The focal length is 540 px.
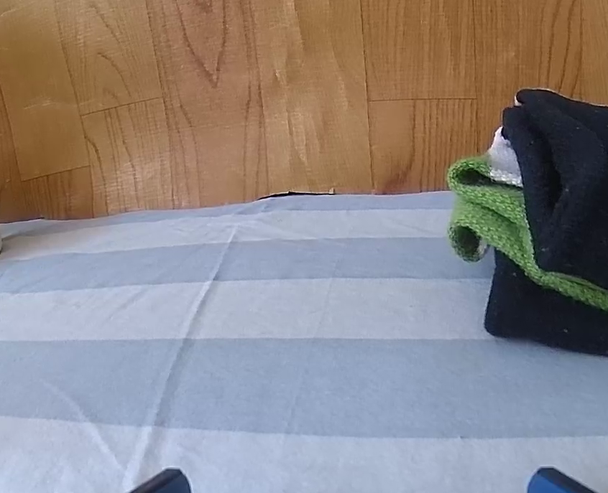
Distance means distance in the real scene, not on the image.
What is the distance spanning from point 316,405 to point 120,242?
269 mm

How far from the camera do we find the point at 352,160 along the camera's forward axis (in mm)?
469

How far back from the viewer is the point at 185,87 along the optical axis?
1.529 ft

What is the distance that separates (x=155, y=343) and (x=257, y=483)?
4.62 inches

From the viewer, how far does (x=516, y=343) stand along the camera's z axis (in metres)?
0.233

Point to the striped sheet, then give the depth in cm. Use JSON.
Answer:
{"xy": [281, 359], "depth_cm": 24.5}

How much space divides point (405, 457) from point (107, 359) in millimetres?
164

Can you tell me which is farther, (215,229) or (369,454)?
(215,229)

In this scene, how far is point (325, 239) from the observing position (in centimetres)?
37.0

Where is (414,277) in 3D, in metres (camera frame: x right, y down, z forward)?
(0.063, 0.017, 0.304)

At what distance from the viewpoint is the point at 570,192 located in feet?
0.653

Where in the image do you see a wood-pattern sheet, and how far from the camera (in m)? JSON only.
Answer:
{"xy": [317, 22], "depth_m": 0.428}

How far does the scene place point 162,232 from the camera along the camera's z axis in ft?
1.397

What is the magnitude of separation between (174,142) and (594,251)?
390 millimetres

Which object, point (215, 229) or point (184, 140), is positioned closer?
point (215, 229)

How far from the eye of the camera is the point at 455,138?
445 millimetres

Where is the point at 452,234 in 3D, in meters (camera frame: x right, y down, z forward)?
(0.074, -0.007, 0.266)

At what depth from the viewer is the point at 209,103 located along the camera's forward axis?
1.540 ft

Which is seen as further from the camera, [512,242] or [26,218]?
[26,218]
